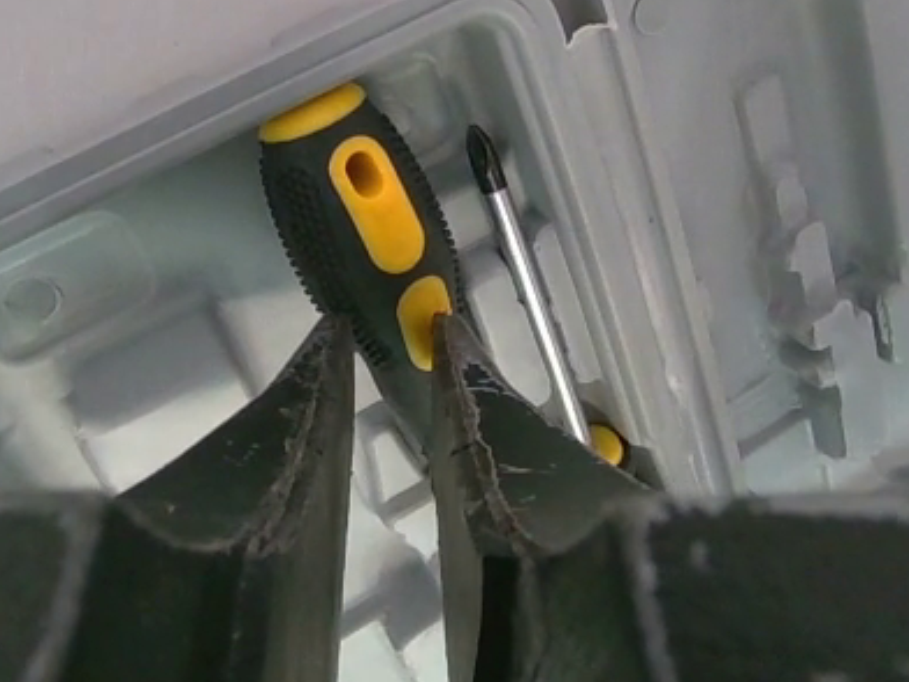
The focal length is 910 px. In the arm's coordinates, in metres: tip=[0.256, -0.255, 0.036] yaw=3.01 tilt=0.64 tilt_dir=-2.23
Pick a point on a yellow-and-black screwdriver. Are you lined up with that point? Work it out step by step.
Yellow-and-black screwdriver: at (358, 216)
Where the gripper would land if lowered straight down: (390, 336)
Offset right in the image ≈ -0.005 m
Offset up in the image ≈ 0.023 m
Image right, in the arm's axes = (cos(yaw), sin(yaw)) = (cos(3.01), sin(3.01)) = (-0.991, 0.131)
Image up, in the arm's axes = (-sin(yaw), cos(yaw)) = (-0.131, -0.991)
Move = offset right × image right + offset up × image up = -0.005 × (-0.991, 0.131) + 0.023 × (-0.131, -0.991) = (0.002, -0.023) m
New position = tip + move = (0.256, -0.255) + (0.002, -0.023) = (0.258, -0.278) m
Length of the move = √(0.002² + (-0.023)²) = 0.023 m
Lined up (within 0.02 m)? 0.023 ≥ 0.02, so no
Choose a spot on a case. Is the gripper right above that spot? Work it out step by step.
Case: at (822, 158)
Where the gripper would land if lowered straight down: (390, 336)
Offset right in the image ≈ 0.104 m
Offset up in the image ≈ 0.016 m
Image right, in the arm's axes = (cos(yaw), sin(yaw)) = (cos(3.01), sin(3.01)) = (-0.991, 0.131)
Image up, in the arm's axes = (-sin(yaw), cos(yaw)) = (-0.131, -0.991)
Move = offset right × image right + offset up × image up = 0.104 × (-0.991, 0.131) + 0.016 × (-0.131, -0.991) = (-0.105, -0.002) m
New position = tip + move = (0.256, -0.255) + (-0.105, -0.002) = (0.151, -0.257) m
Length of the move = √((-0.105)² + (-0.002)²) = 0.105 m
Lined up (within 0.02 m)? 0.105 ≥ 0.02, so no
